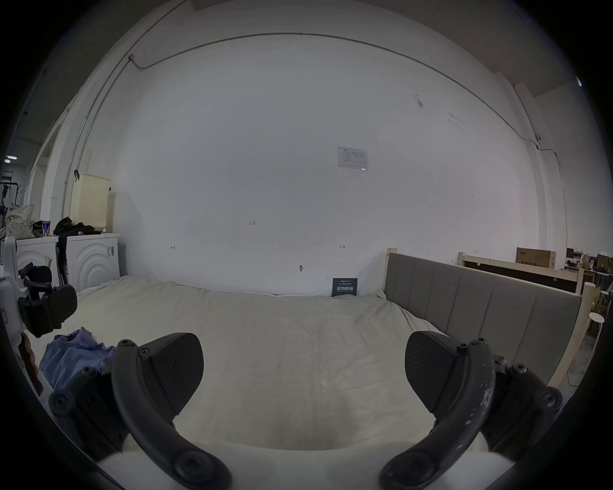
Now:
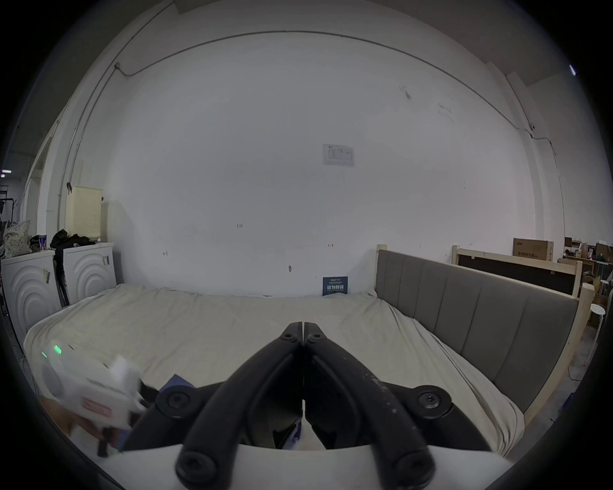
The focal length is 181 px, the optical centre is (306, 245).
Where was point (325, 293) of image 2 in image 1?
[334, 294]
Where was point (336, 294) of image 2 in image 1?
[346, 295]
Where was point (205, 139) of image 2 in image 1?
[220, 135]
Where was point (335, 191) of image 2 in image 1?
[348, 193]
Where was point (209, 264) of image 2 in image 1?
[218, 260]
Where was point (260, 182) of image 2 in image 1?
[274, 181]
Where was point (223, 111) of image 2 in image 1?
[238, 108]
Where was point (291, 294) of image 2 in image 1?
[300, 294]
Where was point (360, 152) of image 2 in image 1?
[373, 156]
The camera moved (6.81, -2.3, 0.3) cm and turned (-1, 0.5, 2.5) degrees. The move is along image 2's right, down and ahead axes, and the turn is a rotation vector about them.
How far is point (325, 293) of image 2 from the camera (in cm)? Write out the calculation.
Match in image 1: (334, 294)
Lens distortion: small
Without the rotation = (334, 294) rotated by (1, -0.5, -2.5) degrees = (334, 289)
Disparity in x = 334 − 325 = 9 px, too small to triangulate
Depth ≈ 123.3 cm
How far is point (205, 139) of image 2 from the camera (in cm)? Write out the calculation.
Match in image 1: (220, 135)
Lens distortion: too large to triangulate
Depth ≈ 108.6 cm
